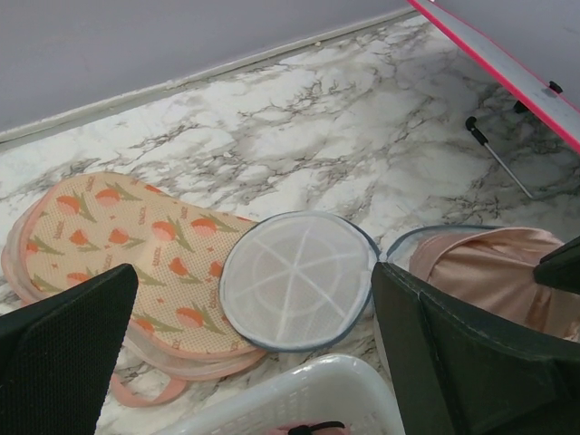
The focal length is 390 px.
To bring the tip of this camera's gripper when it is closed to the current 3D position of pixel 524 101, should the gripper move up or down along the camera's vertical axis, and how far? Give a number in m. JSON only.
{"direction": "up", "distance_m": 0.128}

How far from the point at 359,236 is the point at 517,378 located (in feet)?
1.125

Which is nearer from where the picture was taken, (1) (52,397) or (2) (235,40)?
(1) (52,397)

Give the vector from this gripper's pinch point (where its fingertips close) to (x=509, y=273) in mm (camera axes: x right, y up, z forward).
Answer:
(157, -16, 112)

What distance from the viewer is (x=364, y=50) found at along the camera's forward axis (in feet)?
2.251

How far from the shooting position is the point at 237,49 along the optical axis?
0.646m

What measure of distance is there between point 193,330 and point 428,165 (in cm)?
38.4

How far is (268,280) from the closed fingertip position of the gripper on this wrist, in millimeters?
246

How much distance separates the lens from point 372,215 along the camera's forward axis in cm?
50.1

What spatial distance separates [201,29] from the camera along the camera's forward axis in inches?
23.03

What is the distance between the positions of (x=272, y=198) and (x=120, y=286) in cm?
37.7

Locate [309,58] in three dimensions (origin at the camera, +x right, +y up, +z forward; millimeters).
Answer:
(32, 266, 662)

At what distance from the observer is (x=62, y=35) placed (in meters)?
0.484

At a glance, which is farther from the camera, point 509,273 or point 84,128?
point 84,128

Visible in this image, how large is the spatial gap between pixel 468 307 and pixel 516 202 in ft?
1.654

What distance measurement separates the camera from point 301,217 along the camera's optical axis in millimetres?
432

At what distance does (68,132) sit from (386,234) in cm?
45.1

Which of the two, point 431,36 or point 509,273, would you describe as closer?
point 509,273

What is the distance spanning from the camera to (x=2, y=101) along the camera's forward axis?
0.501 metres

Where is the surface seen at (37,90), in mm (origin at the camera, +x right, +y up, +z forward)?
(-343, 173, 516)

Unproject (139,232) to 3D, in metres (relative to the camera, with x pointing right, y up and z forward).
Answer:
(-0.166, -0.017, 0.425)

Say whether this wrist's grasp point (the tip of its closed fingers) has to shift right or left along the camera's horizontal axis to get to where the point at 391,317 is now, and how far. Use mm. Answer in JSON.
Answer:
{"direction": "right", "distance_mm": 47}

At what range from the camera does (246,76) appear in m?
0.625

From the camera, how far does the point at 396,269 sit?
0.133 meters

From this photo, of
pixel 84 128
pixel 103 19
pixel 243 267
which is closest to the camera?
pixel 243 267

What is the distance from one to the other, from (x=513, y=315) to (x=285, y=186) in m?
0.314

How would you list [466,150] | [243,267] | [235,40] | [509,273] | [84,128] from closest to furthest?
[509,273] → [243,267] → [84,128] → [466,150] → [235,40]
